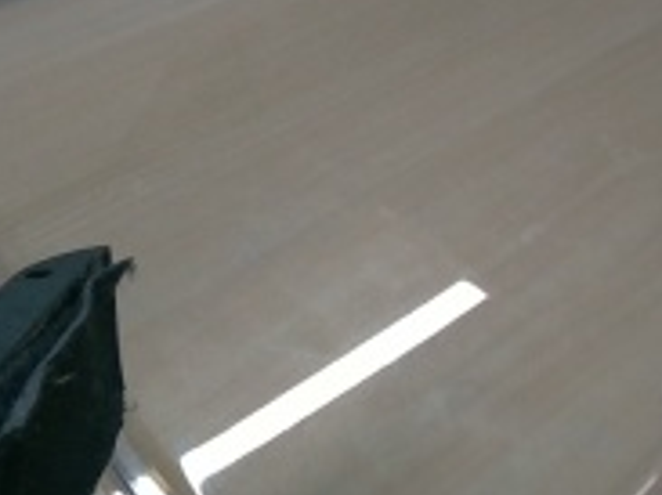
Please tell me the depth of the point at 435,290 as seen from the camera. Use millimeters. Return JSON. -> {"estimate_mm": 188}
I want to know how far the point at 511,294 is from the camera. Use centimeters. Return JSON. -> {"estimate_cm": 19}
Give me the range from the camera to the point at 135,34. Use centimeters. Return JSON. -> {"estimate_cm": 23}
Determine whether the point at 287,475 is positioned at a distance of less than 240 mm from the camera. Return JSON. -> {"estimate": true}
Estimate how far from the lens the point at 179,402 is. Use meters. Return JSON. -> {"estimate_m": 0.16}
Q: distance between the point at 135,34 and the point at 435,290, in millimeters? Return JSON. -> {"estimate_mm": 116}
